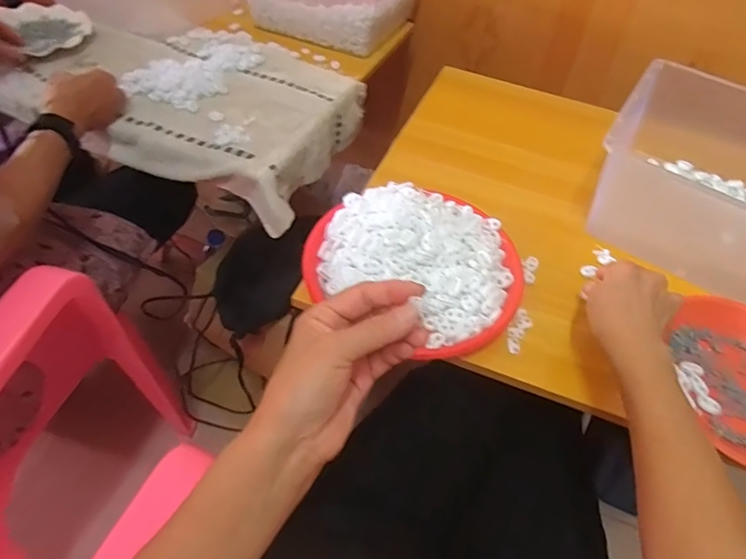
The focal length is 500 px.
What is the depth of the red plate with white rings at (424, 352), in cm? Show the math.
Opposite edges: (301, 274), (523, 274)
Actual size ≈ 24.8 cm
Apparent size = 523 − 301 = 222 px
Depth = focal length × actual size ÷ apparent size = 500 × 24.8 ÷ 222 = 55.9 cm
